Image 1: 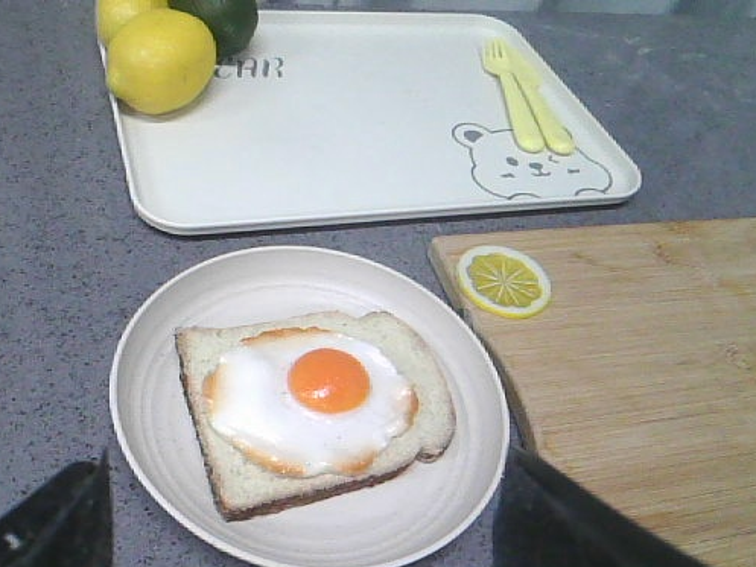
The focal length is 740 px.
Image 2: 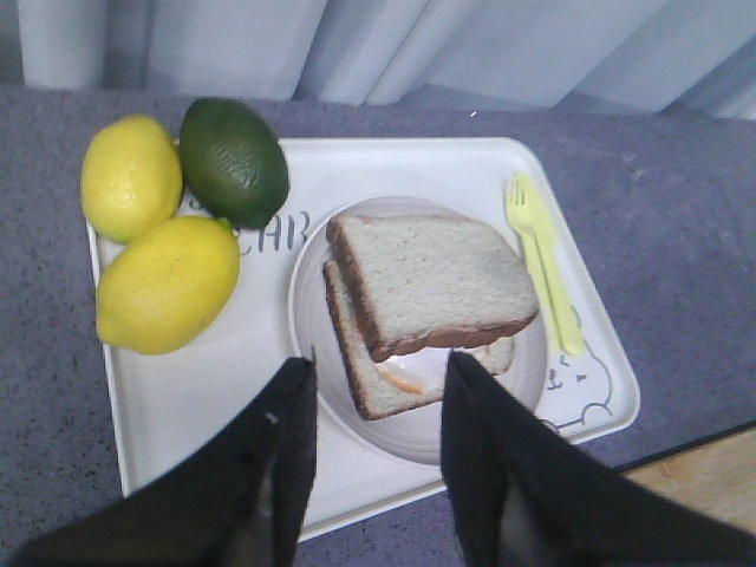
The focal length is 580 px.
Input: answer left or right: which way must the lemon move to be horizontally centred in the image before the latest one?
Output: left
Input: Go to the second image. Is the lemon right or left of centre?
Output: left
